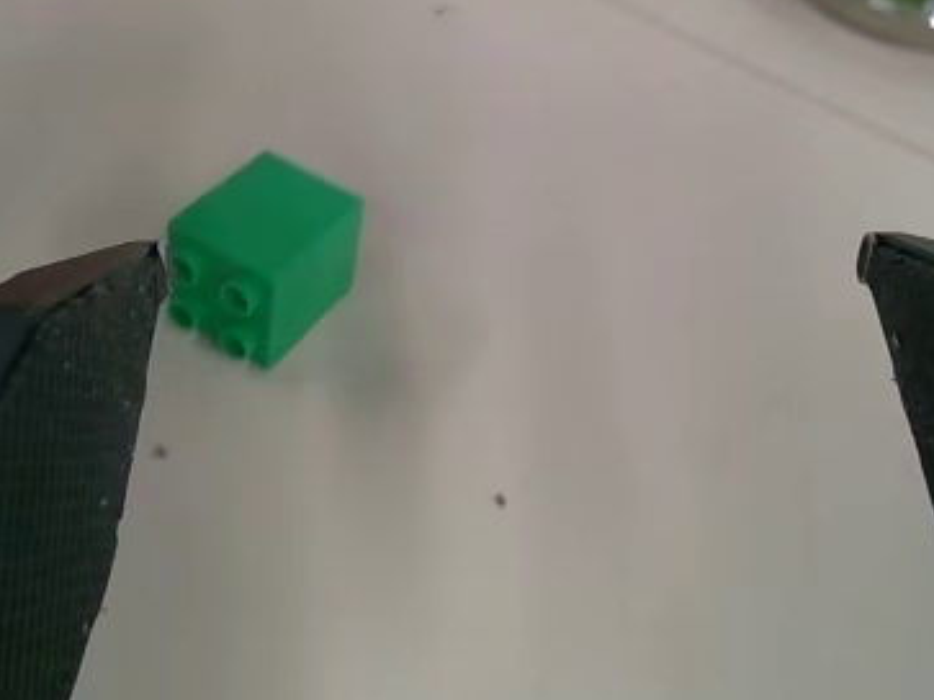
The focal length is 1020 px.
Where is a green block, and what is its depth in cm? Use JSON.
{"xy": [263, 258], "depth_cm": 23.0}
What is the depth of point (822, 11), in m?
0.448
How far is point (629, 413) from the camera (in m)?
0.251
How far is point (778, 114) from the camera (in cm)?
37.6
